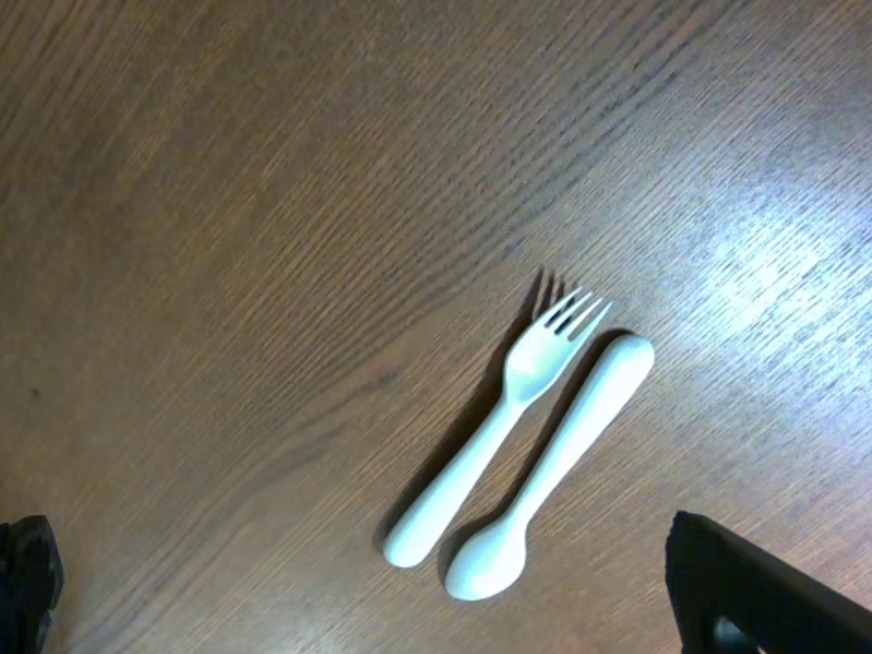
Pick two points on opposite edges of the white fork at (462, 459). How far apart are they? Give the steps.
Actual size ≈ 15.4 cm
Opposite edges: (388, 559), (586, 294)
Size in the image = √((586 − 388)² + (559 − 294)²) = 331 px
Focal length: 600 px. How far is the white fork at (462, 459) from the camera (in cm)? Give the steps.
Depth = focal length × actual size / size in the image = 600 × 15.4 / 331 = 27.9 cm
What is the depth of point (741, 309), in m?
0.25
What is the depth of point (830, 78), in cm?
22.2
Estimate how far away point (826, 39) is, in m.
0.22
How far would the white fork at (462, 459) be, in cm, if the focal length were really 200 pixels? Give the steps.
Depth = focal length × actual size / size in the image = 200 × 15.4 / 331 = 9.3 cm
